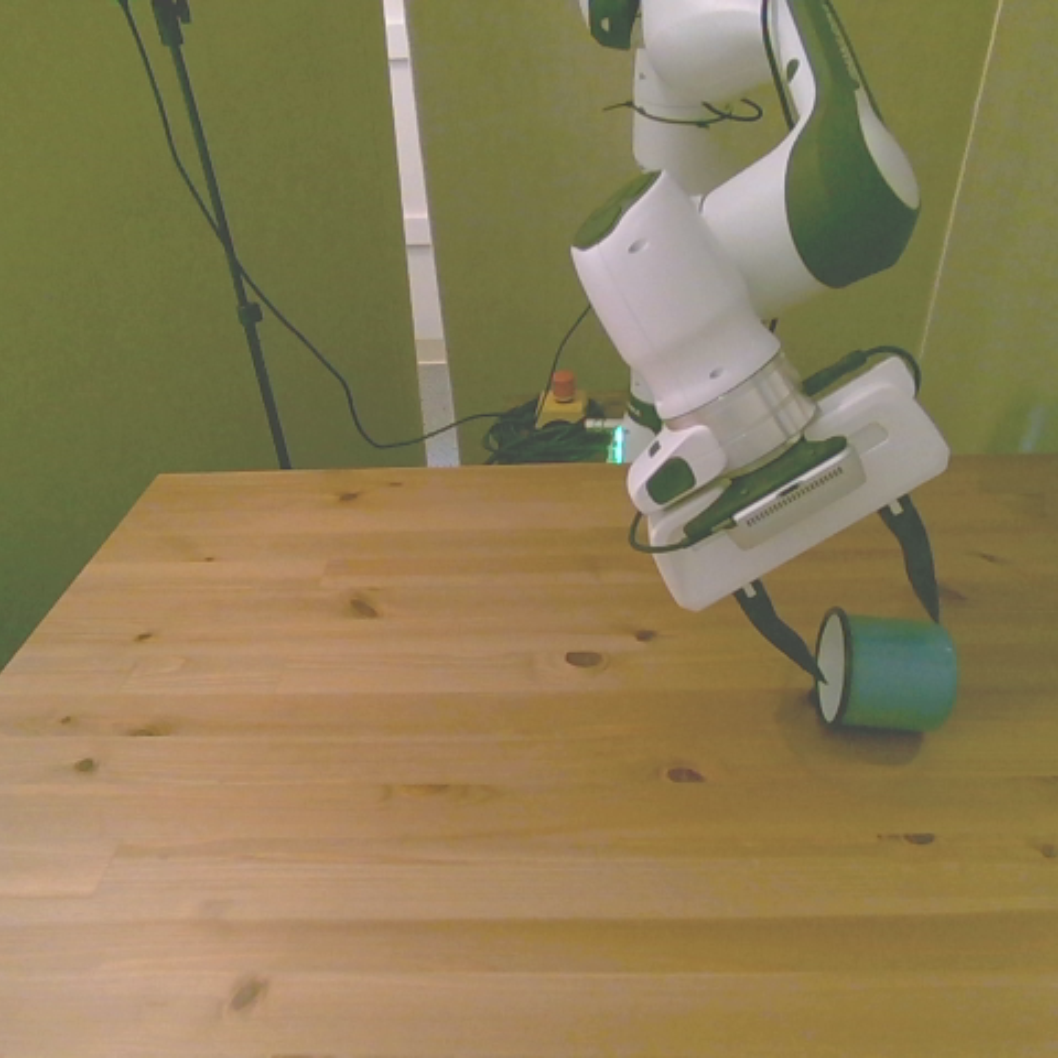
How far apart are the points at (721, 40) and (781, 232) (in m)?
0.20
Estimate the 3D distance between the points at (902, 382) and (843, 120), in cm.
15.8
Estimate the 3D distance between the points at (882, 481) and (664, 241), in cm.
20.5
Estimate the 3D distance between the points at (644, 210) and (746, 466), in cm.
16.4
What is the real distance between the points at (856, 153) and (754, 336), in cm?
11.3
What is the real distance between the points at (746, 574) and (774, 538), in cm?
3.0
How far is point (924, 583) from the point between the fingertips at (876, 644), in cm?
5.7
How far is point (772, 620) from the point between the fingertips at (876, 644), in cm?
7.9
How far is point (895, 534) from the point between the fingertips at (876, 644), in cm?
8.6
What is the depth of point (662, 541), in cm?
56.0
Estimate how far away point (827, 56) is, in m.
0.53
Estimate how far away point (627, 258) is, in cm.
48.8
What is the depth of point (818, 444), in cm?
53.9
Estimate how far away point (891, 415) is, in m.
0.53
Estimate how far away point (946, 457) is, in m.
0.54
